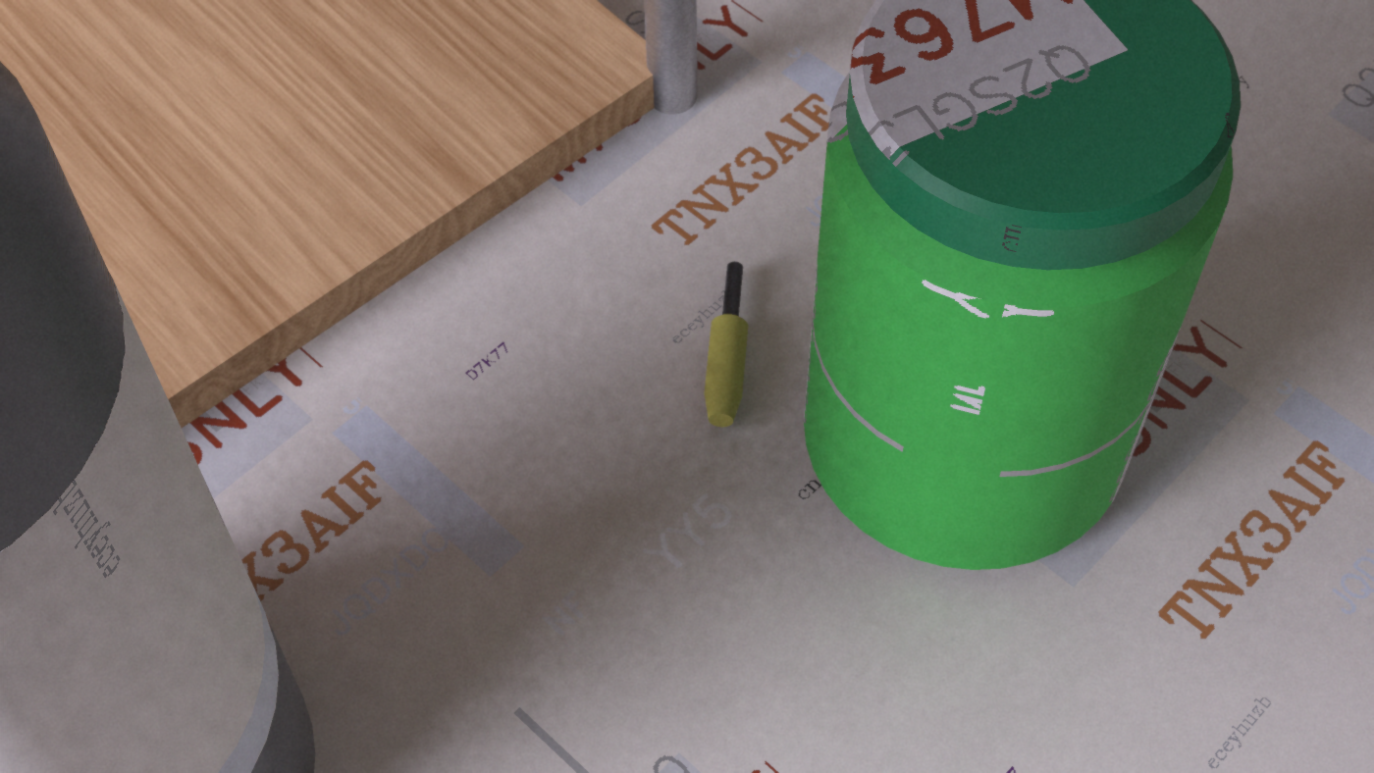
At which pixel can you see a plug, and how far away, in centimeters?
(726, 354), 42.6 centimeters

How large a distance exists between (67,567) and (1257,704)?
24.9 cm

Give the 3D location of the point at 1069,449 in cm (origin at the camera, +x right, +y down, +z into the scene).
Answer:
(7.5, 1.2, 36.0)

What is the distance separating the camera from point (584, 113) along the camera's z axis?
46.2cm

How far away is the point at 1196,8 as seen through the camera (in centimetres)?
32.7

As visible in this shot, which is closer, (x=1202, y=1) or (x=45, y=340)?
(x=45, y=340)

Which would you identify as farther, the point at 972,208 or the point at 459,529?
the point at 459,529

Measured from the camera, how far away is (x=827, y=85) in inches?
19.02

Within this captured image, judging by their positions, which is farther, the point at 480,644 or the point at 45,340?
the point at 480,644

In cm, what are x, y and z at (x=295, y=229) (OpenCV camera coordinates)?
(-9.4, -3.8, 44.3)

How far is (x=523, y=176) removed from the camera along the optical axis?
458 mm

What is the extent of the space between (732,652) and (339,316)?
12.8 cm

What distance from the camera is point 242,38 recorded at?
0.477 m

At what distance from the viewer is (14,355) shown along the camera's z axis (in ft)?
0.732

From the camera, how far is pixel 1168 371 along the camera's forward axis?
0.433m

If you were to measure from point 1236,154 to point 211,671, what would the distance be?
293mm

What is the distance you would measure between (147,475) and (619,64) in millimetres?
233

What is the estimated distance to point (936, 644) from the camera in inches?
15.57
